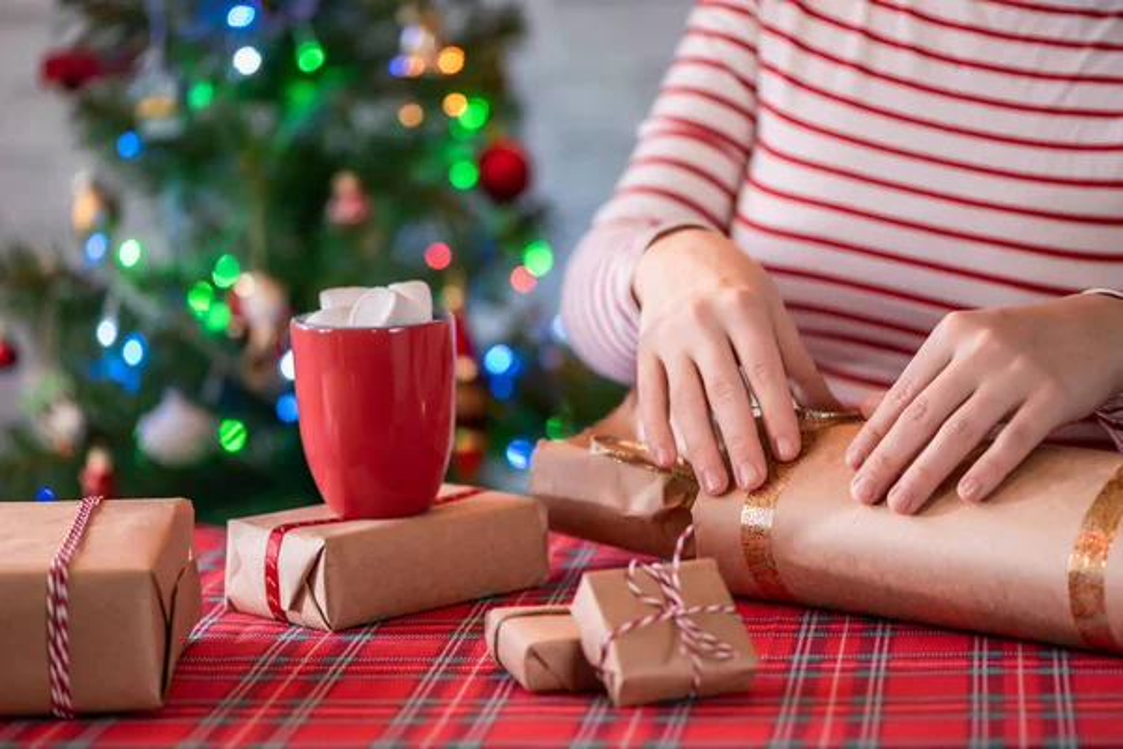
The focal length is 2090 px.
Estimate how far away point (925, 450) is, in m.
1.182
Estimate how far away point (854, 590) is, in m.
1.187
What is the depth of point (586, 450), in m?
1.347
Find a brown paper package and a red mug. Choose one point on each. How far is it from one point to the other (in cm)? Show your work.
Brown paper package: at (388, 562), depth ≈ 121.5 cm
Red mug: at (377, 412), depth ≈ 121.8 cm
Offset across the image ≈ 8.7 cm
Depth offset = 121.8 − 121.5 = 0.3 cm
Distance = √(offset across the image² + depth offset²) = √(8.7² + 0.3²) = 8.7 cm
